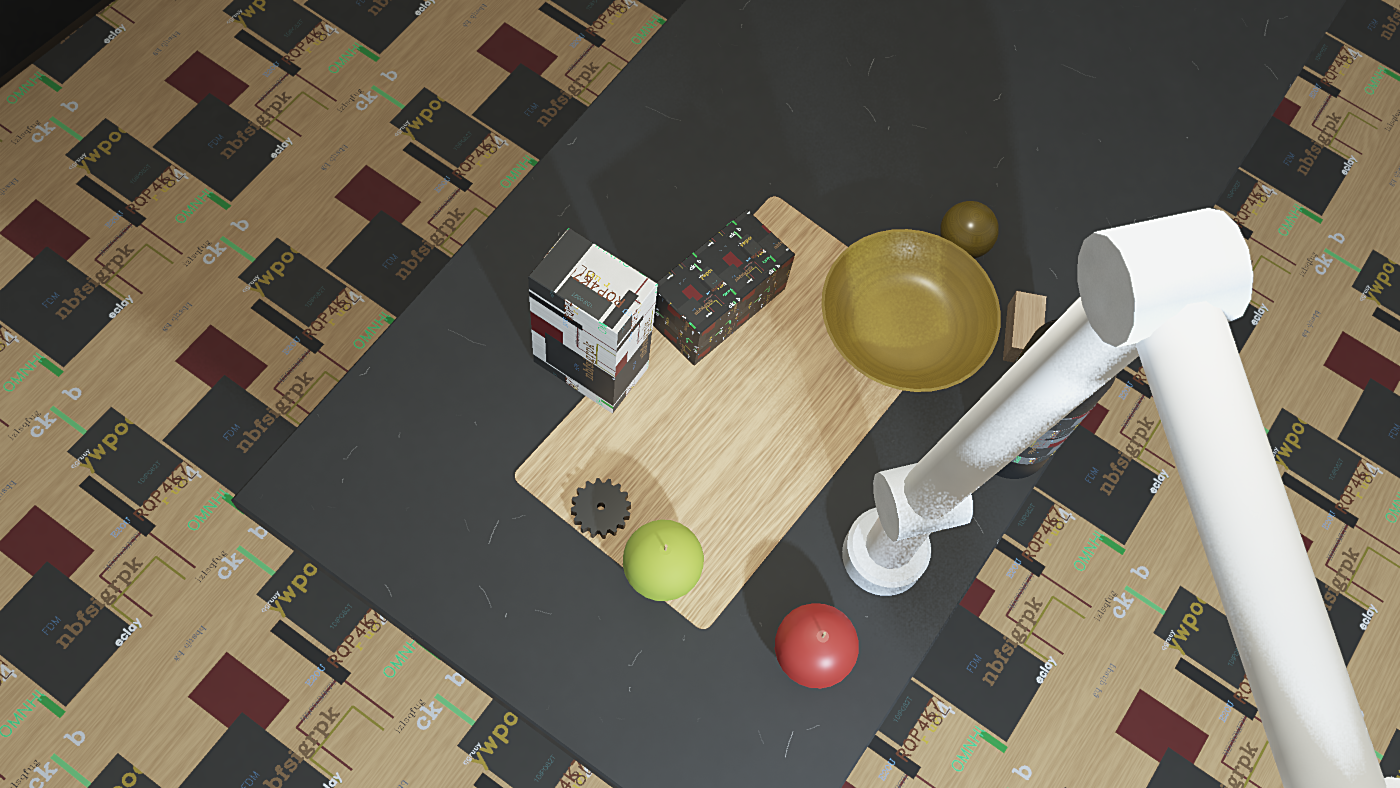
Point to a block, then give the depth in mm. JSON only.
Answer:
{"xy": [1022, 322], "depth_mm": 1362}

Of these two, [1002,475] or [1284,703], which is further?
[1002,475]

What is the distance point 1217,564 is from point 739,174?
0.84m

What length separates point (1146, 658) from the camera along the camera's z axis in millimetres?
1920

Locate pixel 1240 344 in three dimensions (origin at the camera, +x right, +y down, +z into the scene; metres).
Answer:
(0.805, -0.074, 2.122)

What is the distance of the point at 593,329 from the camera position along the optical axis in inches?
46.74

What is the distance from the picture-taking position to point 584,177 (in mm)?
1422

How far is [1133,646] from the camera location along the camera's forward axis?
1.93 m

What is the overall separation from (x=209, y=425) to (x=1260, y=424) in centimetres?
157.4

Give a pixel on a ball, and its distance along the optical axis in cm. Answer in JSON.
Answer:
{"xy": [970, 227], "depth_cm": 137.3}

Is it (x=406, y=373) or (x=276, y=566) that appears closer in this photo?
(x=406, y=373)

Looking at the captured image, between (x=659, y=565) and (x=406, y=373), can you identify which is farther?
(x=406, y=373)

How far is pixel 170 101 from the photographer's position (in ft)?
7.02

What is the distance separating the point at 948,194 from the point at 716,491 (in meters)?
0.40

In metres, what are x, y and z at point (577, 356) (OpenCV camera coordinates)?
(-0.108, -0.033, 1.258)

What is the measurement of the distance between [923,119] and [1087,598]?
78.9cm

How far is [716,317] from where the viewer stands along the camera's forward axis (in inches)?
50.79

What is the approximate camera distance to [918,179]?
1453mm

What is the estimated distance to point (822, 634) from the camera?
46.60 inches
